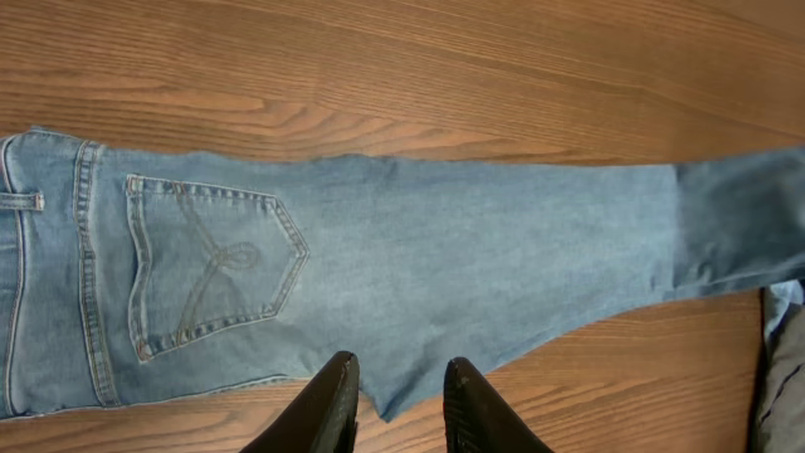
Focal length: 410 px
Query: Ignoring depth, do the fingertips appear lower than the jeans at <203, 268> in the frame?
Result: yes
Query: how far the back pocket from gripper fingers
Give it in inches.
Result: roughly 12.4 inches
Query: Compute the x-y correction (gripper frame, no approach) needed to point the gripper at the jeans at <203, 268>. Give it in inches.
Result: left 6.9 inches, down 4.6 inches
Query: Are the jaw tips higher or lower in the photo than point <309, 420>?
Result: higher
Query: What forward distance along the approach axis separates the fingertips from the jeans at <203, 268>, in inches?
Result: roughly 9.2 inches
